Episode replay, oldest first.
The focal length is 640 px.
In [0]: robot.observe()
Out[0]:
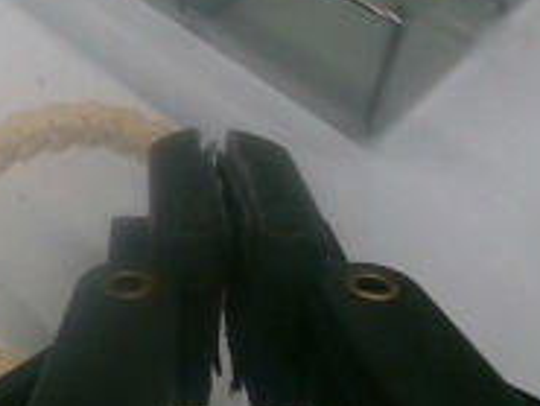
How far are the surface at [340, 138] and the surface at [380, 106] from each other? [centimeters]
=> 1.6 centimeters
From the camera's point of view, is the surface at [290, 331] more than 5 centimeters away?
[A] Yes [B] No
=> A
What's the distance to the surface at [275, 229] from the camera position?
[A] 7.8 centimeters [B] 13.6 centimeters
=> A
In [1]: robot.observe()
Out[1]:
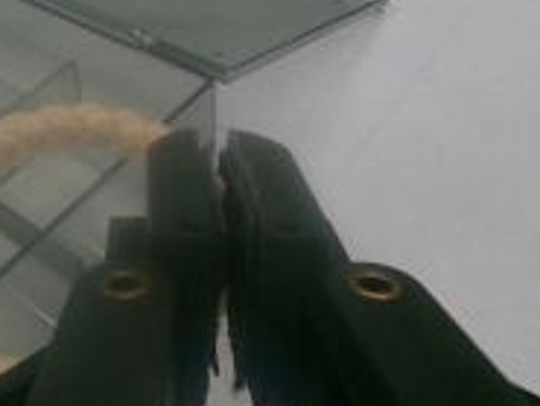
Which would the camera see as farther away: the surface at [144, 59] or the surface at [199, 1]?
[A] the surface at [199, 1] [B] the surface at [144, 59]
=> A
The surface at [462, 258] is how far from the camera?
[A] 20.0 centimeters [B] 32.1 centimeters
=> A
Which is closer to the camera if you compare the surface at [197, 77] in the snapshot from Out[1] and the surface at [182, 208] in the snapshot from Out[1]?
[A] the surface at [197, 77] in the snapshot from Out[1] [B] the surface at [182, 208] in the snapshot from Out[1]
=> B
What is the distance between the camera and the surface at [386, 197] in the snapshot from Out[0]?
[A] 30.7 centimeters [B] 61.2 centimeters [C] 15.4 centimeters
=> C
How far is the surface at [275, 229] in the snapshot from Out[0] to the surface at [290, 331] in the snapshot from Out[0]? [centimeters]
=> 1.2 centimeters
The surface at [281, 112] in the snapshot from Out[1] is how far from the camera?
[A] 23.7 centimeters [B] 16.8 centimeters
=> A
